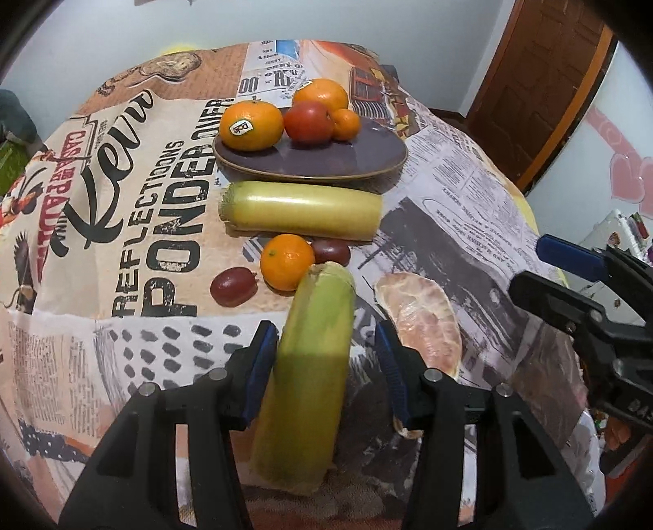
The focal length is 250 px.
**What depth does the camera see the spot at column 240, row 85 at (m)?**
I'd say 0.322 m.

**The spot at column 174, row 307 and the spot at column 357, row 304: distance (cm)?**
I get 11.7 cm.

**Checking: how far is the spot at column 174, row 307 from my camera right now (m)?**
Estimated at 0.135 m.

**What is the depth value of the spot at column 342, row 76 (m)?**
The spot at column 342, row 76 sits about 0.341 m away.

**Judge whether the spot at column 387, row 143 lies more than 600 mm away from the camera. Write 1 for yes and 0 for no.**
0

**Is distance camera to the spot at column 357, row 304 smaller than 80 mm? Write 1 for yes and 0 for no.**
0

